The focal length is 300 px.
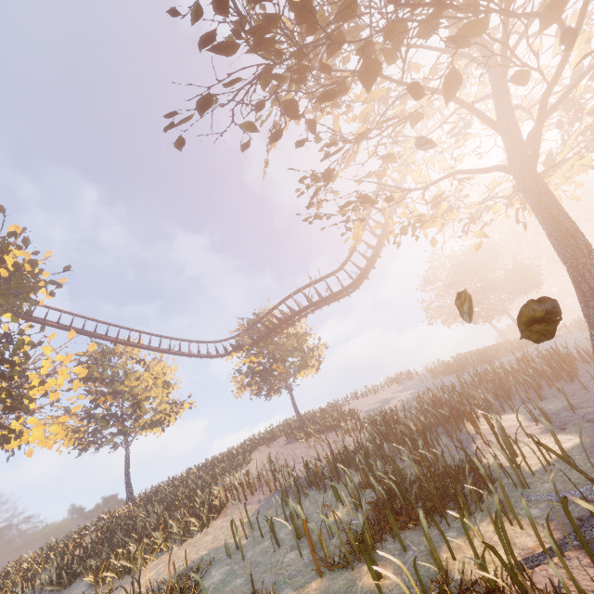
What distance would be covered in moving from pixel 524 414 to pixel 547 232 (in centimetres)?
747

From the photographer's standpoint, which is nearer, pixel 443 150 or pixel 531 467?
pixel 531 467

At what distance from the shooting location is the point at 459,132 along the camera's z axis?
8672 mm

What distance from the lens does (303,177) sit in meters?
8.05

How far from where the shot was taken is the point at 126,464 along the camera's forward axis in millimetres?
24172

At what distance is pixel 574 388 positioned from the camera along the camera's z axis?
10.2 m

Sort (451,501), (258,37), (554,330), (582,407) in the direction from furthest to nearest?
(582,407)
(451,501)
(258,37)
(554,330)

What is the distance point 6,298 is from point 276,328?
16.9m

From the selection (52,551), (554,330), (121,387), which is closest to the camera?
(554,330)

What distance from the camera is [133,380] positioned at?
26594 millimetres

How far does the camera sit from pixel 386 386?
38.8 metres

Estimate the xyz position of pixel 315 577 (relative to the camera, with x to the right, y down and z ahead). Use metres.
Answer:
(0.36, 5.56, 5.88)

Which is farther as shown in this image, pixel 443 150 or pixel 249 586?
pixel 443 150

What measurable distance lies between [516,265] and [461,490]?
3447 cm

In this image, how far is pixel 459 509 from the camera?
19.0 feet

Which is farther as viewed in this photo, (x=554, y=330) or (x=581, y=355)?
(x=581, y=355)

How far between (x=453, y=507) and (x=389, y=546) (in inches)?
62.8

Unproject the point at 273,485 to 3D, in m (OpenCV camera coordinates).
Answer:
(-1.14, 9.12, 14.34)

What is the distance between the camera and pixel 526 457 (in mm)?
7012

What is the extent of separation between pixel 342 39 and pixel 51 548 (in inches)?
1199

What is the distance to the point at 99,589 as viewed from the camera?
34.8 feet

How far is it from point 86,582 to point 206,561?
7.84 m

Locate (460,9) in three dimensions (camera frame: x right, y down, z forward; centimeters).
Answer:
(218, -382, 395)
